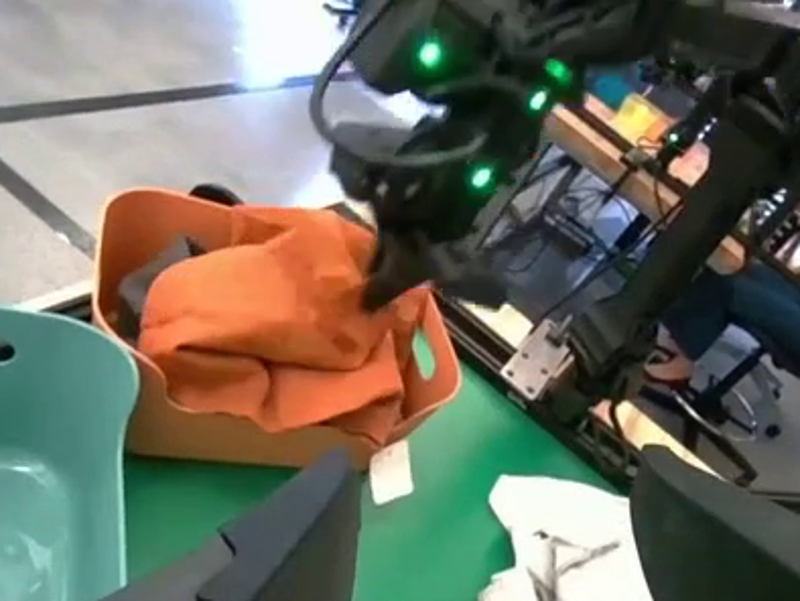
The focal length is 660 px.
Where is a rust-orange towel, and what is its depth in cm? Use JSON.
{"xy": [260, 340], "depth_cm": 45.8}
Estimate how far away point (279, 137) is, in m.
2.74
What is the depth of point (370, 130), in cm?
42.3
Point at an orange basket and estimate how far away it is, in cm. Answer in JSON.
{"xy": [149, 216], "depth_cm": 50.4}
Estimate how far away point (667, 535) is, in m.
0.09
